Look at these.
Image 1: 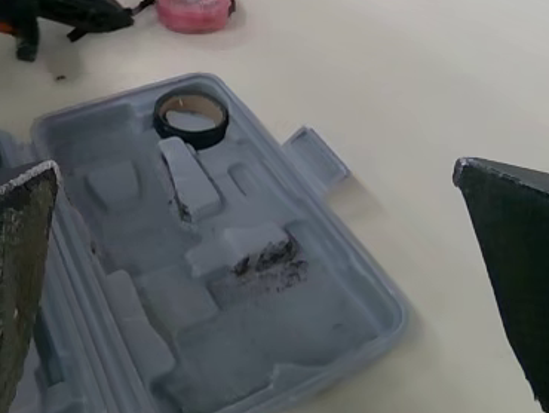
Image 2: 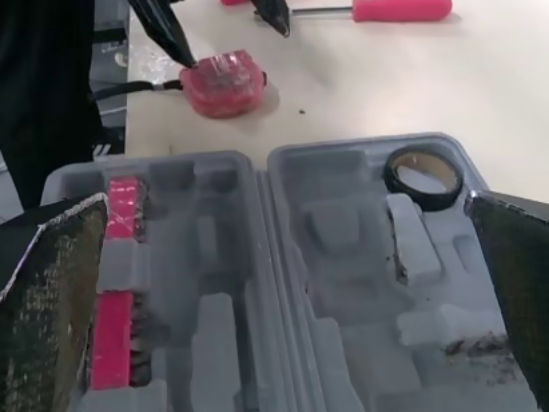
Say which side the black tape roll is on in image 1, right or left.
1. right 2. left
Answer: 2
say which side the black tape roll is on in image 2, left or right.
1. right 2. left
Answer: 1
